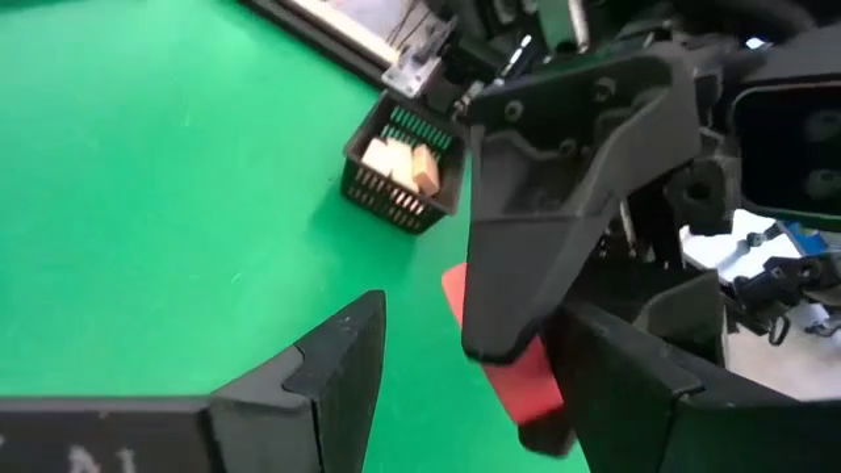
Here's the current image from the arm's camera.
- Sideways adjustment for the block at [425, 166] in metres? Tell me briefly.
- Approximately 0.010 metres left.
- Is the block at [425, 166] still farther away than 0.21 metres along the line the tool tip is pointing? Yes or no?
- yes
